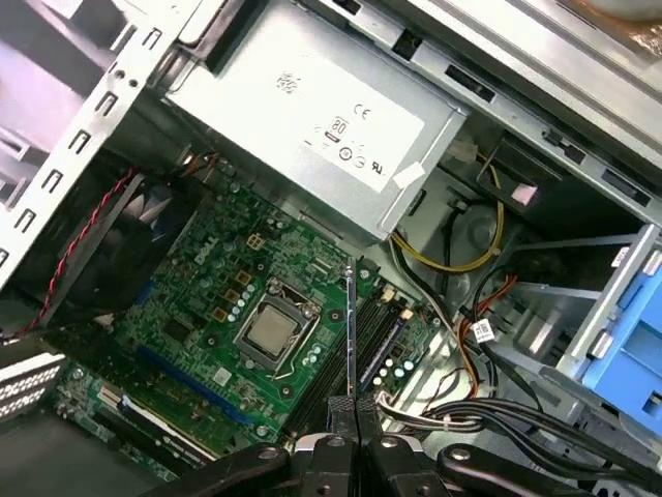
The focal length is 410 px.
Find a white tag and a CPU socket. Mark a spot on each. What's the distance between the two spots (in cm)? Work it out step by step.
White tag: at (481, 328), depth ~ 26.7 cm
CPU socket: at (283, 318), depth ~ 33.8 cm
Offset in the image plane ~ 13.7 cm
Depth offset = 33.8 - 26.7 = 7.1 cm
Distance = sqrt(offset in the image plane**2 + depth offset**2) = sqrt(13.7**2 + 7.1**2) = 15.4 cm
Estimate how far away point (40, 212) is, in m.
0.189
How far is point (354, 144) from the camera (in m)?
0.206
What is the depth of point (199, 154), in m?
0.302
